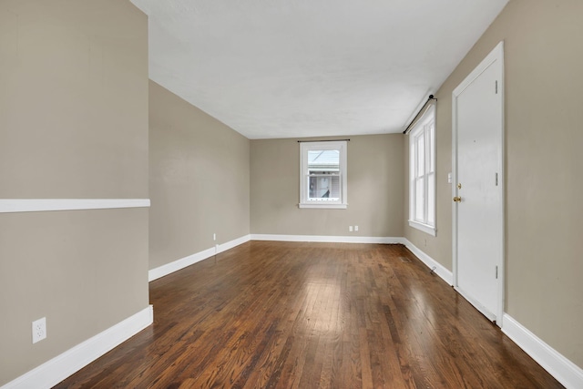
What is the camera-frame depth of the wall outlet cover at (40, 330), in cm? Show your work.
Edges: (44, 316), (32, 343)
Actual size across the line of sight ≈ 15.4 cm
Size in the image = sqrt((44 - 32)^2 + (343 - 316)^2) = 30 px
Focal length ≈ 290 px
Distance from the camera = focal length * actual size / size in the image = 290 * 15.4 / 30 = 148.9 cm
